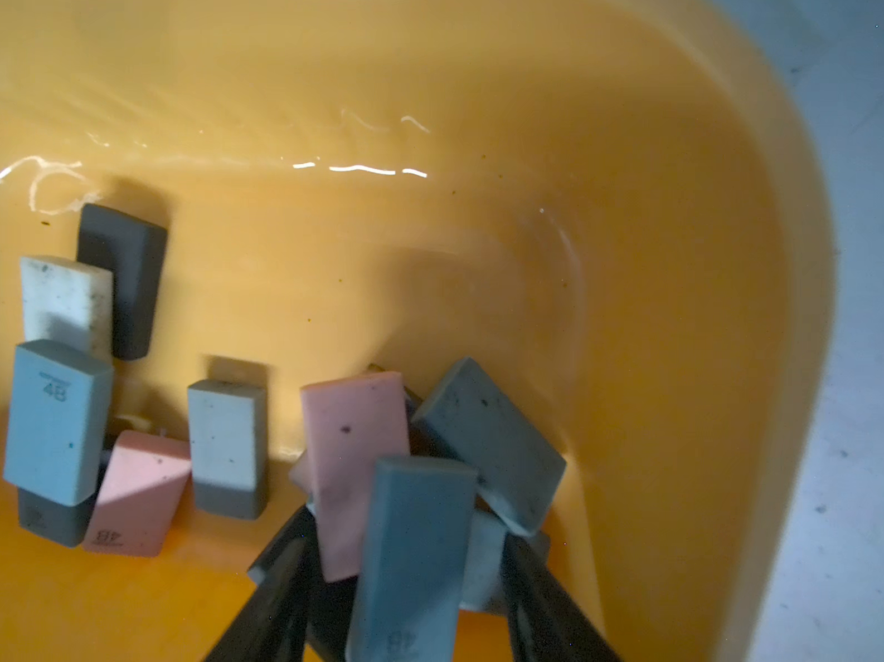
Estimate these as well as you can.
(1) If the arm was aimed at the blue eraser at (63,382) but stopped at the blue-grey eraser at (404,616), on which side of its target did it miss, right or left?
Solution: right
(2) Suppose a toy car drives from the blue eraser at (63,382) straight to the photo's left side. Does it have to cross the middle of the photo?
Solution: no
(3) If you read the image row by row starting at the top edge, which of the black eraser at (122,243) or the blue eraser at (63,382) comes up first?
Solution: the black eraser
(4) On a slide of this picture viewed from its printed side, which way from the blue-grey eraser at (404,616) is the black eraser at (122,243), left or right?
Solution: left
